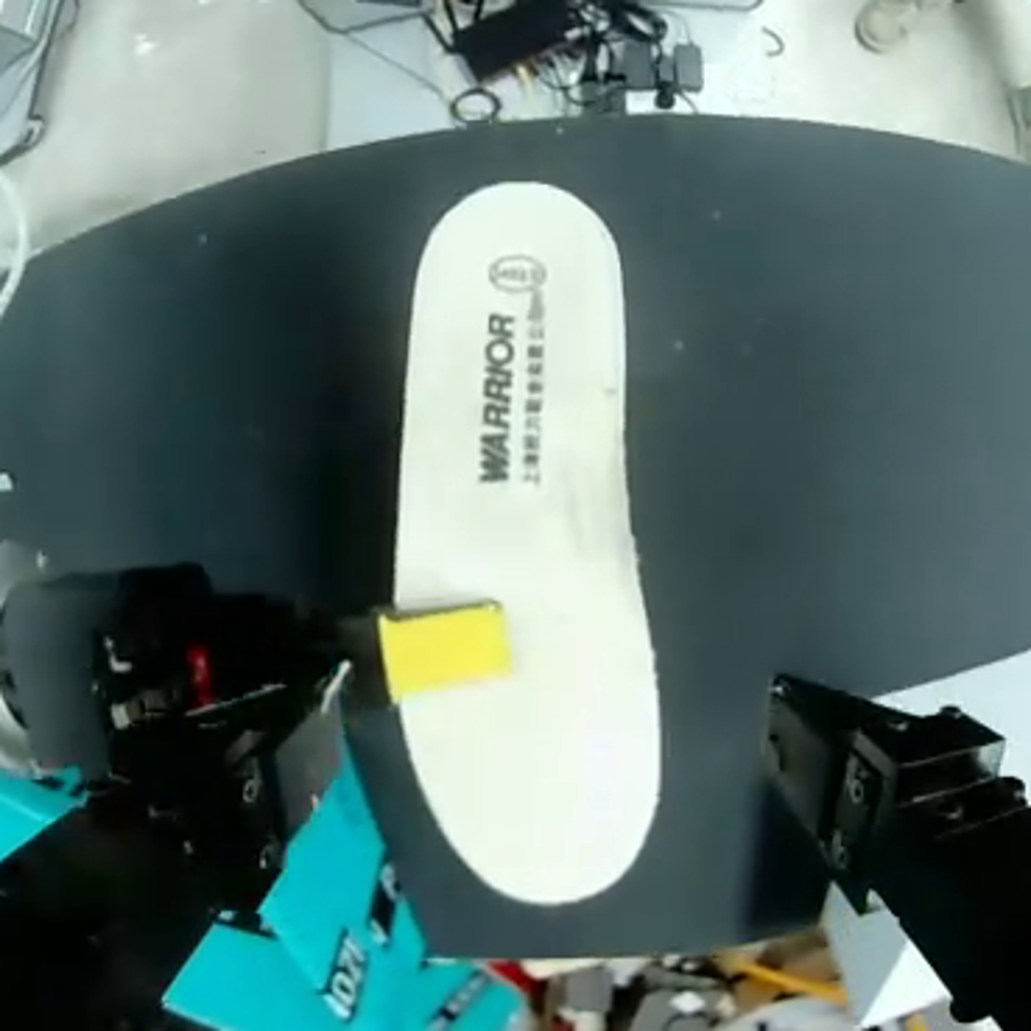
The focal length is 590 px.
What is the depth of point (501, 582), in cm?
17.9
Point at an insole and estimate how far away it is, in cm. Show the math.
Position in the image: (521, 551)
Edge pixels: (394, 555), (634, 534)
Size in pixels = √((634 - 394)² + (555 - 534)²) = 241 px
True size ≈ 7.4 cm
Depth = focal length × true size / size in pixels = 590 × 7.4 / 241 = 18.1 cm
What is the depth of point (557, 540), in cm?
17.9
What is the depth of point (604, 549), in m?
0.180
